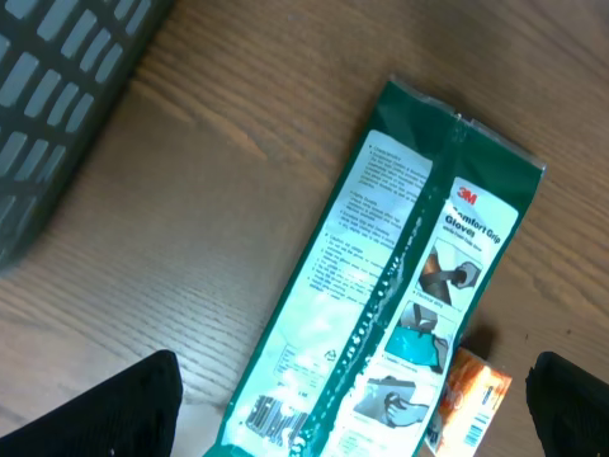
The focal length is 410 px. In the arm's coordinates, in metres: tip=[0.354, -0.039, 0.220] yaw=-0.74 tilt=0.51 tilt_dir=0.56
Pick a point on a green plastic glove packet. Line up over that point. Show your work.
Green plastic glove packet: at (336, 397)
Going straight down, the gripper lands at: (309, 286)
Offset right in the image ≈ 0.020 m
Offset up in the image ≈ -0.075 m
Image right, in the arm's axes = (cos(yaw), sin(yaw)) = (cos(-0.74), sin(-0.74)) = (0.738, -0.674)
Image up, in the arm's axes = (-sin(yaw), cos(yaw)) = (0.674, 0.738)
Move = offset right × image right + offset up × image up = 0.020 × (0.738, -0.674) + (-0.075) × (0.674, 0.738) = (-0.036, -0.069) m
Target = tip + move = (0.354, -0.039) + (-0.036, -0.069) = (0.318, -0.108) m
Distance to move = √((-0.036)² + (-0.069)²) = 0.078 m
Lined up before the move (within 0.02 m)? 0.078 ≥ 0.02, so no
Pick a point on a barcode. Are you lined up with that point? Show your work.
Barcode: at (274, 420)
Going straight down, the gripper lands at: (309, 286)
Offset right in the image ≈ -0.022 m
Offset up in the image ≈ -0.092 m
Image right, in the arm's axes = (cos(yaw), sin(yaw)) = (cos(-0.74), sin(-0.74)) = (0.738, -0.674)
Image up, in the arm's axes = (-sin(yaw), cos(yaw)) = (0.674, 0.738)
Move = offset right × image right + offset up × image up = -0.022 × (0.738, -0.674) + (-0.092) × (0.674, 0.738) = (-0.078, -0.053) m
Target = tip + move = (0.354, -0.039) + (-0.078, -0.053) = (0.276, -0.092) m
Distance to move = √((-0.078)² + (-0.053)²) = 0.094 m
Lined up (within 0.02 m)? 0.094 ≥ 0.02, so no
